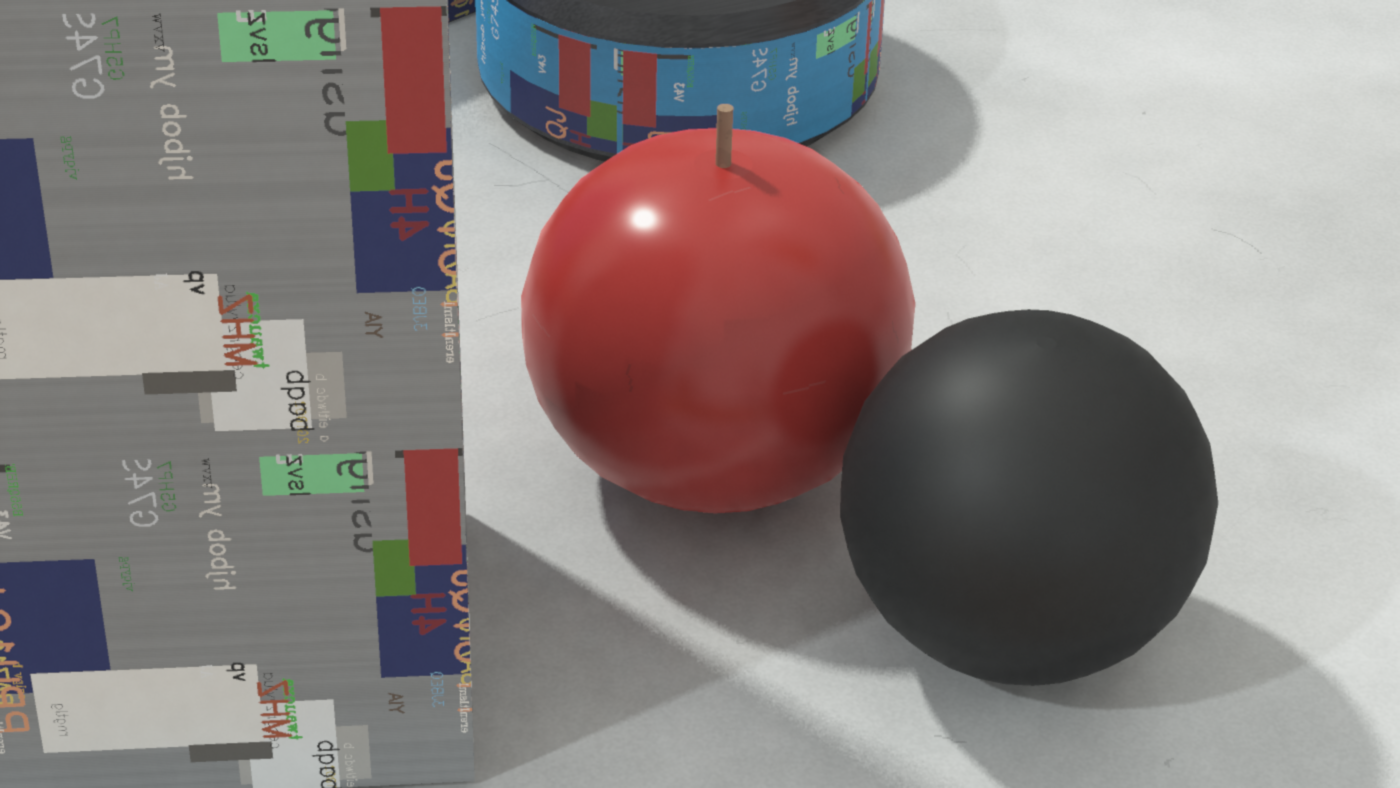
Of the ball at <1028, 497> and the spot at <559, 486>, the shallower in depth is the ball at <1028, 497>.
The straight-line distance between the spot at <915, 275> and the ball at <1028, 497> is 13.4 centimetres.
In camera coordinates, the spot at <915, 275> has a depth of 49.4 centimetres.
